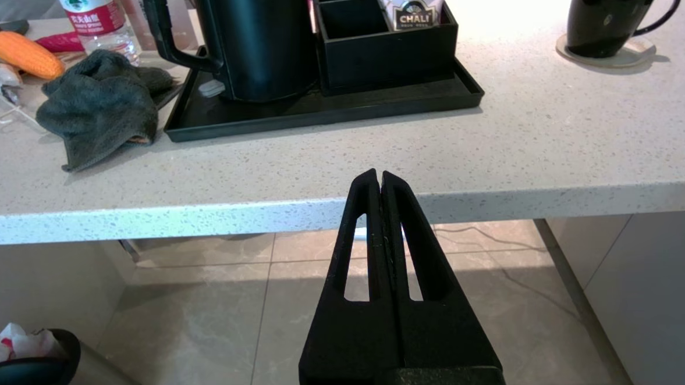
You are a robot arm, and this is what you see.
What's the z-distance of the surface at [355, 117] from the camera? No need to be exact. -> About 43 cm.
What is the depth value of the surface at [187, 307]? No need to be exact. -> The surface at [187, 307] sits about 131 cm away.
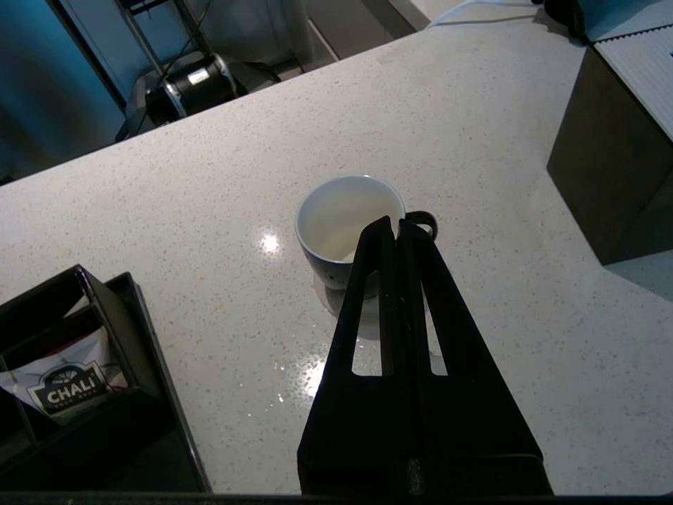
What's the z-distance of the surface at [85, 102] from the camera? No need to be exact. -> About 170 cm.
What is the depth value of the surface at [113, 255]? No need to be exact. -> The surface at [113, 255] sits about 51 cm away.
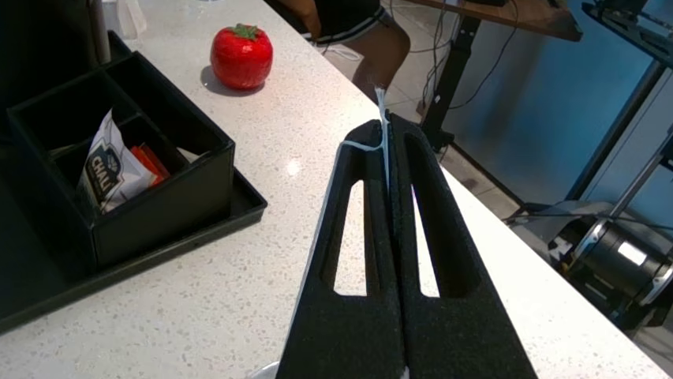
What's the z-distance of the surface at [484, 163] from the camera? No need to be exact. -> About 193 cm.
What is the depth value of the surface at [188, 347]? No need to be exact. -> The surface at [188, 347] sits about 38 cm away.
